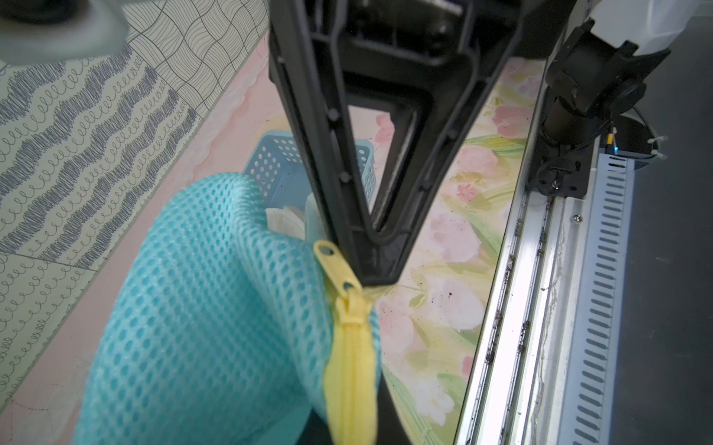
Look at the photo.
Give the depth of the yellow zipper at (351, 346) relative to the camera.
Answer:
6.6 cm
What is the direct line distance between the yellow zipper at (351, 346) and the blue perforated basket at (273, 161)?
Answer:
45.6 cm
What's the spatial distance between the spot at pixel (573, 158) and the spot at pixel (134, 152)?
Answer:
83.5 cm
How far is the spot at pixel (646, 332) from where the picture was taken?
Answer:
28.0 cm
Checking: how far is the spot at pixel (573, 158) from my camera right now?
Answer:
36.2 cm
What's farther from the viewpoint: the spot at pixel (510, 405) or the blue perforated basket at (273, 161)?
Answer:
the blue perforated basket at (273, 161)
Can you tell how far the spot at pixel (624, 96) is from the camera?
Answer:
25.9 cm
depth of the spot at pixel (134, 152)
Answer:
56.2 cm
